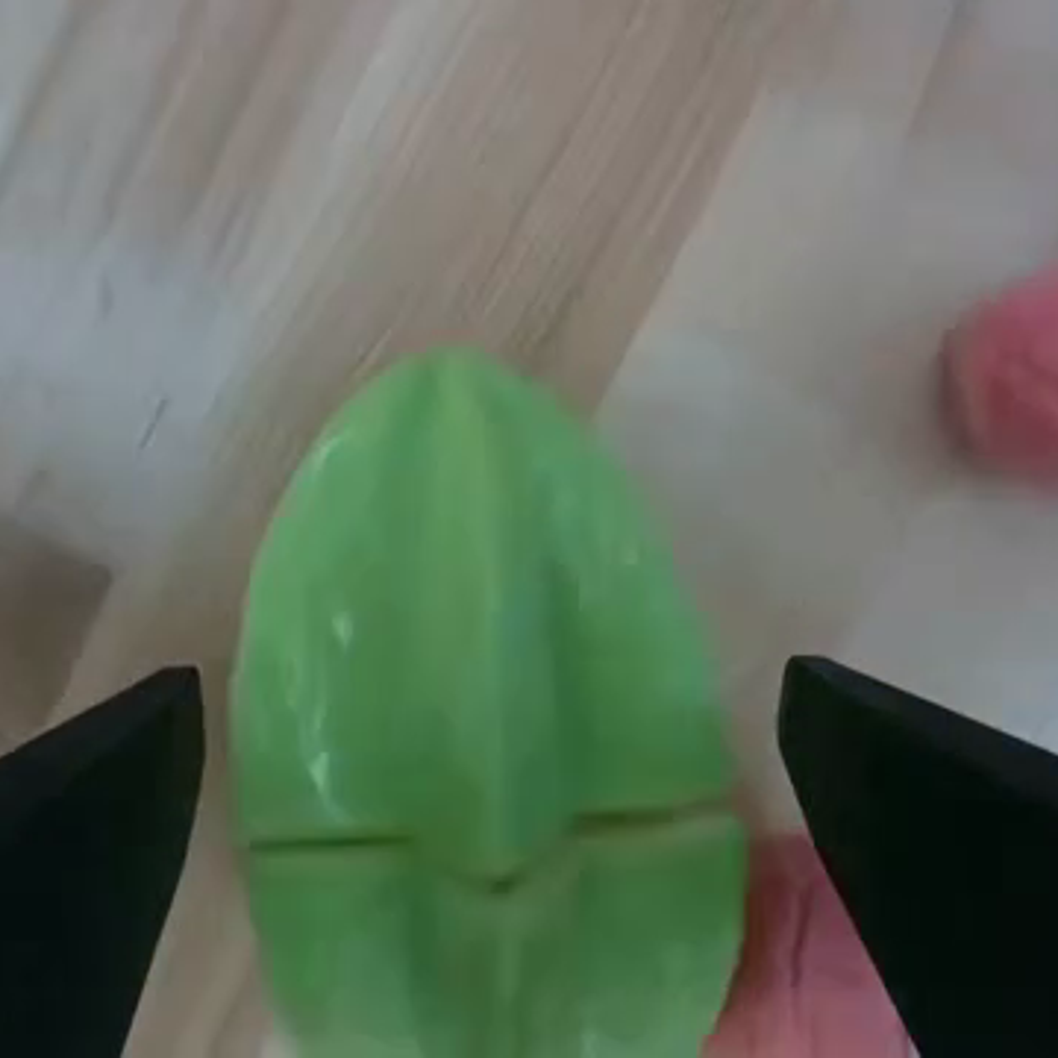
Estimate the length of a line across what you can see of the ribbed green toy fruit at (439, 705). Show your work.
Real span: about 4.7 cm
Edge pixels: (236, 705), (715, 705)
Span in pixels = 715 - 236 = 479 px
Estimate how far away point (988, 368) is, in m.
0.113
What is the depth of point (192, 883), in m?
0.124
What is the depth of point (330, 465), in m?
0.095
